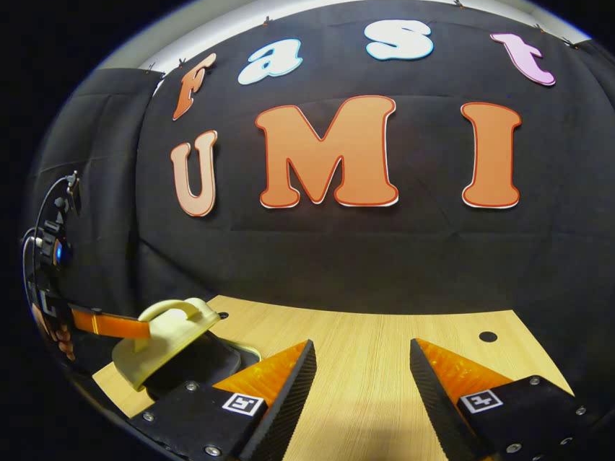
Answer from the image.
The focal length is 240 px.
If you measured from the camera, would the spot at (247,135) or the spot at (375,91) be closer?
The closer one is the spot at (375,91).
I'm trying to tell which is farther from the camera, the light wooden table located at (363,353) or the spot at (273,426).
I'd go with the light wooden table located at (363,353).
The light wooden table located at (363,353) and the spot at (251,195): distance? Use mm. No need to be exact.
549 millimeters or so.
